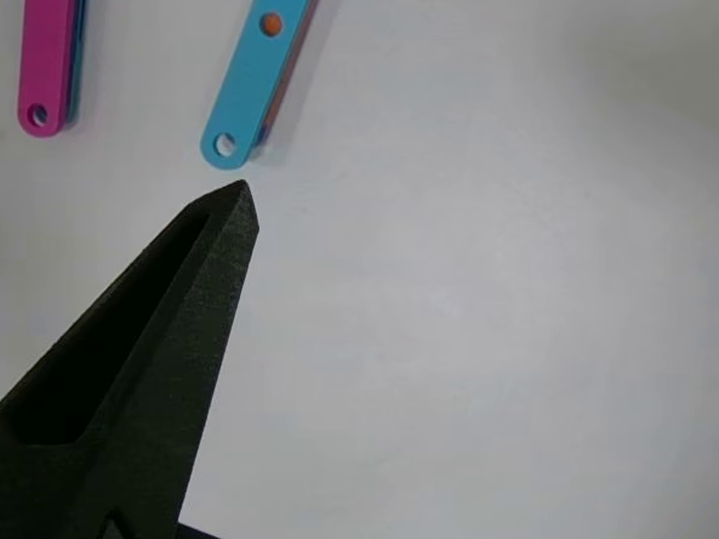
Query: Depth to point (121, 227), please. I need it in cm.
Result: 36 centimeters.
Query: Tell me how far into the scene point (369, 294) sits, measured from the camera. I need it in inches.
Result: 13 inches.
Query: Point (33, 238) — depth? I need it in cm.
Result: 38 centimeters.
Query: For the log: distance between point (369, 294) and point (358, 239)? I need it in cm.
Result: 2 centimeters.
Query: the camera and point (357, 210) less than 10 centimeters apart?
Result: No.
